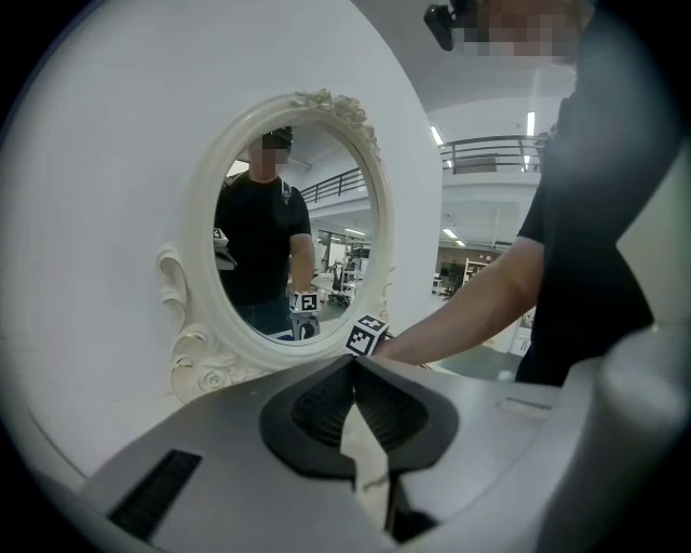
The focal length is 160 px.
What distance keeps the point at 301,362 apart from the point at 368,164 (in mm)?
581

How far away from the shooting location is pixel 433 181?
0.889 m

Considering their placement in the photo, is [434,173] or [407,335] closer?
[407,335]

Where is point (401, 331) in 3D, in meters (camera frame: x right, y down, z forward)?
(0.269, 0.288, 0.788)

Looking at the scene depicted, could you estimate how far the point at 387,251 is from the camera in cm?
54.6

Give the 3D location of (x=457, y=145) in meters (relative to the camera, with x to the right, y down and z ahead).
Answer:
(2.222, -2.658, 2.428)

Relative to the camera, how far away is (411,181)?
25.31 inches

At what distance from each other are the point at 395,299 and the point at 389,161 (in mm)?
534

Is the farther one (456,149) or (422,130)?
(456,149)

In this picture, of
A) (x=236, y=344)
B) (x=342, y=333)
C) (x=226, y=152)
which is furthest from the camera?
(x=342, y=333)

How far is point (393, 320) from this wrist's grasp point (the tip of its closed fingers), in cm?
62.4

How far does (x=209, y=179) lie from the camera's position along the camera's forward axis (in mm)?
183

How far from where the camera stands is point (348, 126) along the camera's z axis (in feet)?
1.116

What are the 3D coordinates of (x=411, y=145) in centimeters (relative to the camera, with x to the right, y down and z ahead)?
(29.7, -61.0, 61.6)

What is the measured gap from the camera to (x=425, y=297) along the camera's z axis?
1.042 m

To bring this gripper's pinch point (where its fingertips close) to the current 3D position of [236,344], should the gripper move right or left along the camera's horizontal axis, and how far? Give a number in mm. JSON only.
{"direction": "left", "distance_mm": 209}

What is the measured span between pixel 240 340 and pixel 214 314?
6.8cm

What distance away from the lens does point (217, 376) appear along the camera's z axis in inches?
8.69

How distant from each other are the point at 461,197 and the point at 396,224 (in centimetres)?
291.6

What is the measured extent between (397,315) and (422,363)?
0.459 metres

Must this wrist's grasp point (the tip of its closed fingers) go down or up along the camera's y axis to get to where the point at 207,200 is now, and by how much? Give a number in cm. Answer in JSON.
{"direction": "up", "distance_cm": 16.7}

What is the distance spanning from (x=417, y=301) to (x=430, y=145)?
100.2 centimetres

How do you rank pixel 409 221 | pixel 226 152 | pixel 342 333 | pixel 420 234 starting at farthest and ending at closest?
pixel 420 234 > pixel 409 221 > pixel 342 333 > pixel 226 152

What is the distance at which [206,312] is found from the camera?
20.9 centimetres

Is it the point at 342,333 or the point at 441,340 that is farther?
the point at 342,333

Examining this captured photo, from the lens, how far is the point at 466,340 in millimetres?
228

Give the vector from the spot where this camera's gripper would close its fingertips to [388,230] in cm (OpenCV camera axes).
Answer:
(12.5, -20.3, 41.8)
